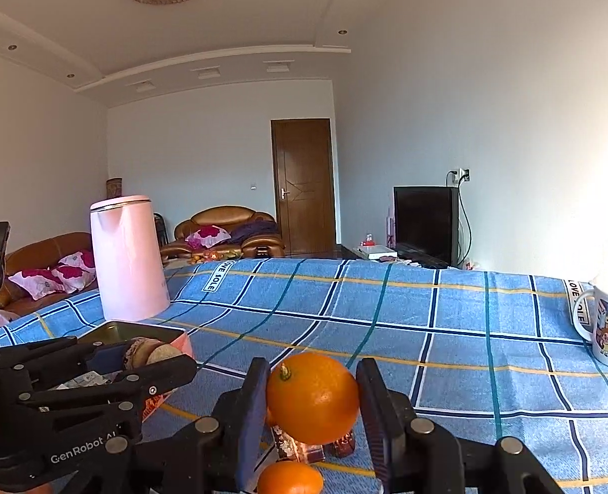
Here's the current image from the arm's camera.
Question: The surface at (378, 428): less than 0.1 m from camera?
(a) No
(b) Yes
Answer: (b)

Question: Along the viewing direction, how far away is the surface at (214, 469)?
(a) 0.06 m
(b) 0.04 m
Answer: (a)

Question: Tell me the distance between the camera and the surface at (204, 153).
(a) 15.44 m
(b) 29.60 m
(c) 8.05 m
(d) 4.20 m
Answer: (d)

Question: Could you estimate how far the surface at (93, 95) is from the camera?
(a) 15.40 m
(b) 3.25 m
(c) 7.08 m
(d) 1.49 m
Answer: (b)

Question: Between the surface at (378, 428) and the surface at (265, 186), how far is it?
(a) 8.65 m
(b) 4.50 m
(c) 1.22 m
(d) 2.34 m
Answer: (b)

